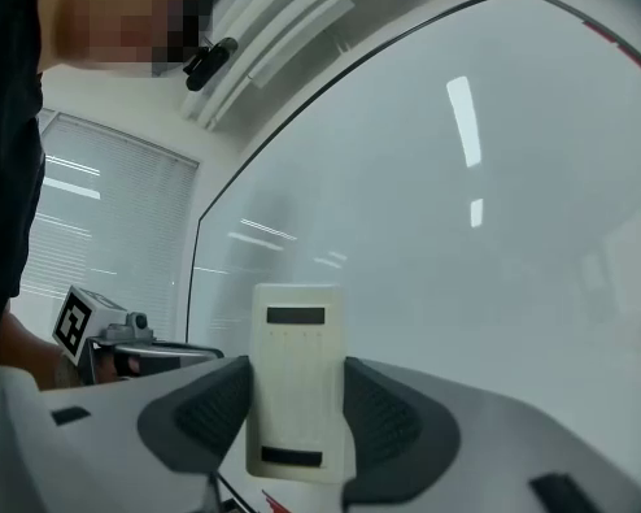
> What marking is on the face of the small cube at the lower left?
A black-and-white square marker pattern
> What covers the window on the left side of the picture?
Horizontal blinds
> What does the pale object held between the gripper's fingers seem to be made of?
It seems to be made of plastic.
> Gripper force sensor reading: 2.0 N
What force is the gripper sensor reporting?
2.0 N
> Find the distance between the white eraser near (296, 378) and the camera.
8.9 cm.
